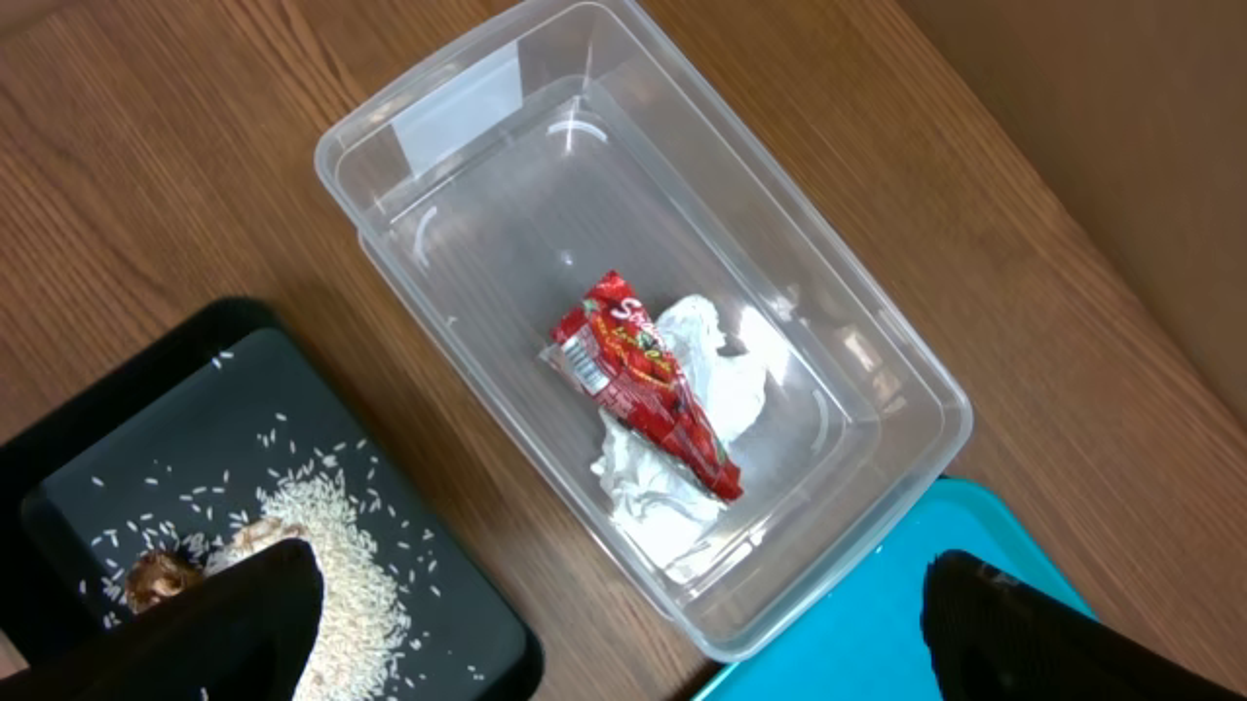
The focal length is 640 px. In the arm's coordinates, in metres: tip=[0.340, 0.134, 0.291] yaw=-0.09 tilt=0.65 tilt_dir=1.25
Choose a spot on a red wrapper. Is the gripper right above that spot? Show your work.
Red wrapper: at (612, 357)
Spot straight below the gripper: (539, 492)
Gap right in the image ≈ 0.034 m
Gap up in the image ≈ 0.073 m
Image right, in the arm's axes = (cos(yaw), sin(yaw)) = (cos(-0.09), sin(-0.09)) = (0.996, -0.090)
Image up, in the arm's axes = (-sin(yaw), cos(yaw)) = (0.090, 0.996)
Move = gap right × image right + gap up × image up = 0.034 × (0.996, -0.090) + 0.073 × (0.090, 0.996) = (0.040, 0.070) m
Goal = tip + move = (0.340, 0.134) + (0.040, 0.070) = (0.380, 0.204) m
Distance to move = √(0.040² + 0.070²) = 0.081 m
Lined up (within 0.02 m)? 0.081 ≥ 0.02, so no
